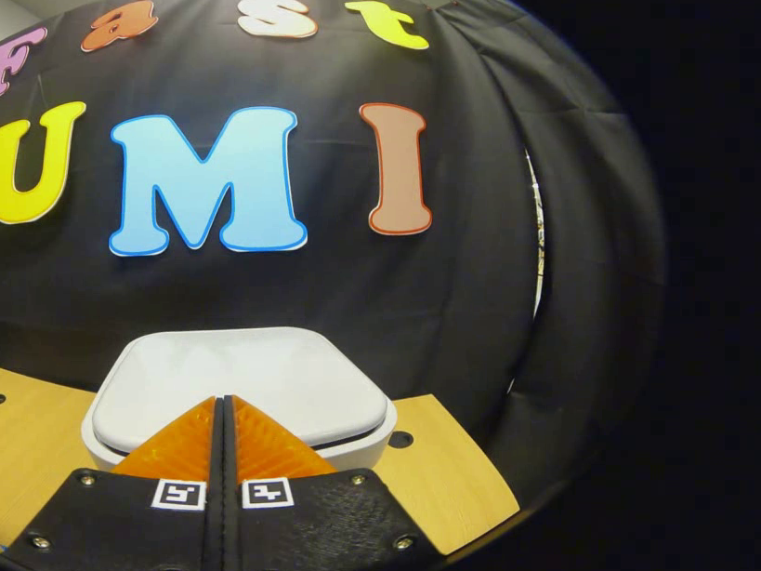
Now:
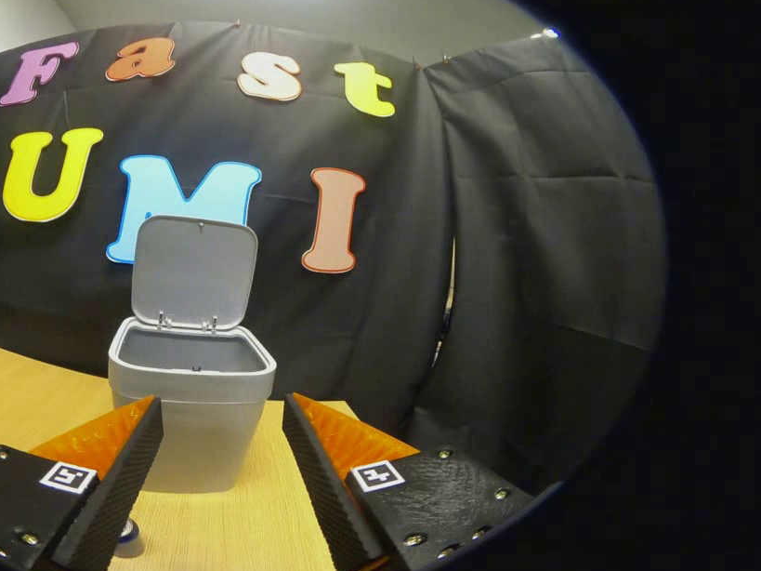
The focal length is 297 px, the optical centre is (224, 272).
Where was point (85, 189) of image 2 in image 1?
[74, 172]
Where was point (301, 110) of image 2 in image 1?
[323, 46]
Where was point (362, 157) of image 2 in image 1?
[412, 91]
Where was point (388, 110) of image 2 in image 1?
[421, 43]
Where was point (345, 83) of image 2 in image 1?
[363, 18]
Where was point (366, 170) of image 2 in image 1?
[421, 106]
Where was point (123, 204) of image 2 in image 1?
[121, 181]
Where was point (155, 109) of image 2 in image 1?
[144, 66]
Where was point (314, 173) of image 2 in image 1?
[363, 109]
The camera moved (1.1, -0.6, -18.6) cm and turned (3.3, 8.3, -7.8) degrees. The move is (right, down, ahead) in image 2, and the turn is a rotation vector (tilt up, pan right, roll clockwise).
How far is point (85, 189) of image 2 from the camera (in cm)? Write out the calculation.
Same point in image 1: (74, 172)
Lens distortion: too large to triangulate
Depth by eye ~ 67.0 cm
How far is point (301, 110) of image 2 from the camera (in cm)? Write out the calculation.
Same point in image 1: (323, 46)
Lens distortion: too large to triangulate
Depth by eye ~ 68.0 cm
